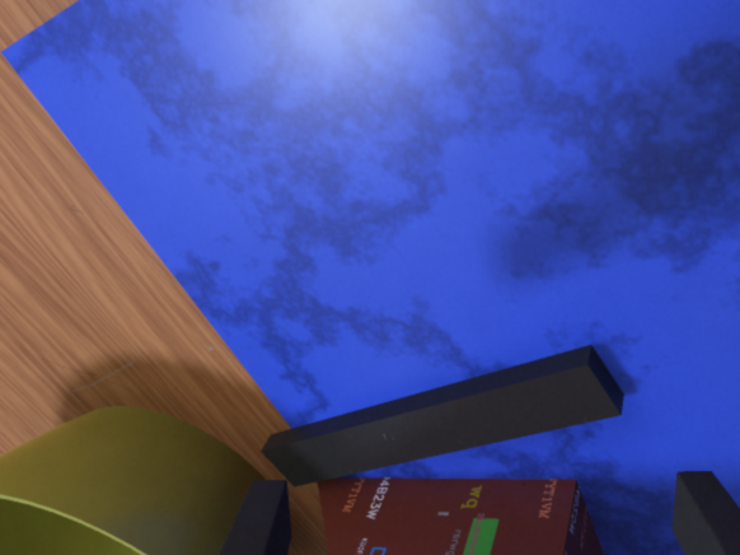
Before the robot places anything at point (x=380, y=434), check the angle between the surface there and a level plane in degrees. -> 0°
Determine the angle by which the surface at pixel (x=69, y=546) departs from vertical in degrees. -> 22°
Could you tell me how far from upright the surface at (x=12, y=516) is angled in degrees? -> 20°
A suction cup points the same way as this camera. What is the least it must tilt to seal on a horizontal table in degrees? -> 43°
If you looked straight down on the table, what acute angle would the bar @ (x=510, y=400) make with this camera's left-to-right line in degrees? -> 38°
